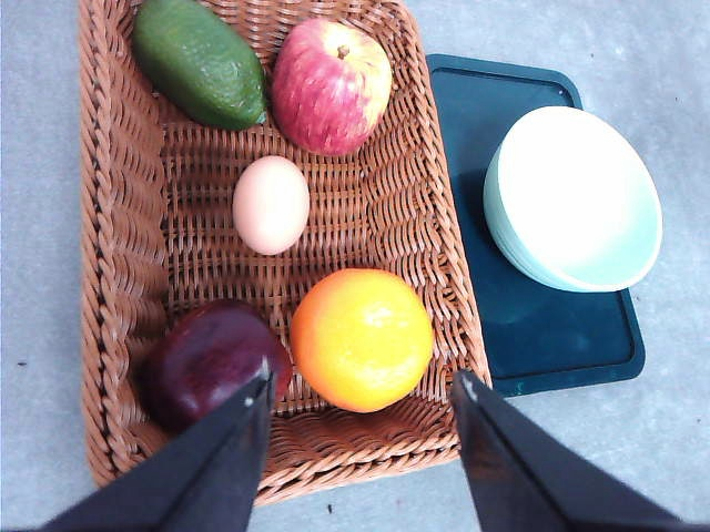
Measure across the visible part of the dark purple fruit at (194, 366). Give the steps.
Physical span ≈ 6.4 cm
Edge pixels: (141, 384), (278, 339)
Apparent span = √((278 − 141)² + (384 − 339)²) = 144 px
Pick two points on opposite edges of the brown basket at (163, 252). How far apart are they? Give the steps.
Physical span ≈ 19.7 cm
Edge pixels: (82, 252), (462, 249)
Apparent span = √((462 − 82)² + (252 − 249)²) = 380 px
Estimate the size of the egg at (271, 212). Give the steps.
Physical span ≈ 5.7 cm
Edge pixels: (271, 156), (271, 254)
Apparent span = 254 − 156 = 98 px
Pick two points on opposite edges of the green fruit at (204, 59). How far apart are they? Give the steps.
Physical span ≈ 5.4 cm
Edge pixels: (170, 100), (231, 29)
Apparent span = √((231 − 170)² + (100 − 29)²) = 94 px
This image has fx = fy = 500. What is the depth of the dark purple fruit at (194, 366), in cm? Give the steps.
Distance from the camera = focal length × physical span ÷ apparent span = 500 × 6.4 ÷ 144 = 22.2 cm
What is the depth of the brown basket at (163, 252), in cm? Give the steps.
Distance from the camera = focal length × physical span ÷ apparent span = 500 × 19.7 ÷ 380 = 25.9 cm
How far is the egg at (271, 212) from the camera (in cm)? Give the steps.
Distance from the camera = focal length × physical span ÷ apparent span = 500 × 5.7 ÷ 98 = 29.1 cm
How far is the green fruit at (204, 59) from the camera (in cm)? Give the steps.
Distance from the camera = focal length × physical span ÷ apparent span = 500 × 5.4 ÷ 94 = 28.7 cm
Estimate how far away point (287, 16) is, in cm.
32.7
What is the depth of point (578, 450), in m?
0.364
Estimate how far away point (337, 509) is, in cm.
29.4
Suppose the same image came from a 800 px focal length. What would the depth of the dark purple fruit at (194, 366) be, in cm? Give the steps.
Distance from the camera = focal length × physical span ÷ apparent span = 800 × 6.4 ÷ 144 = 35.6 cm
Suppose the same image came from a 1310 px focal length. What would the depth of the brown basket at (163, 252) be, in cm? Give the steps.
Distance from the camera = focal length × physical span ÷ apparent span = 1310 × 19.7 ÷ 380 = 67.9 cm
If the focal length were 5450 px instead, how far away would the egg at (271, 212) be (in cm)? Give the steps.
Distance from the camera = focal length × physical span ÷ apparent span = 5450 × 5.7 ÷ 98 = 317.0 cm
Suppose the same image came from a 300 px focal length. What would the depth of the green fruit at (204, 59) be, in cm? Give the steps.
Distance from the camera = focal length × physical span ÷ apparent span = 300 × 5.4 ÷ 94 = 17.2 cm
